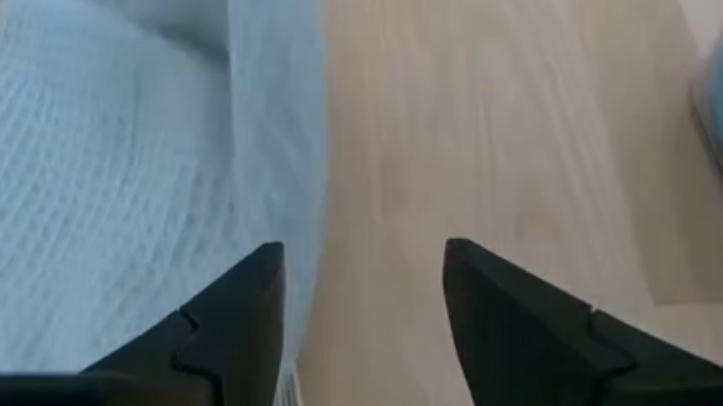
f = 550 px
Operator: Find the depth of the cloth at column 117, row 163.
Robot: 0.229 metres
Operator: Looking at the image, is the cloth at column 117, row 163 situated on the gripper's left or right?
Robot: left
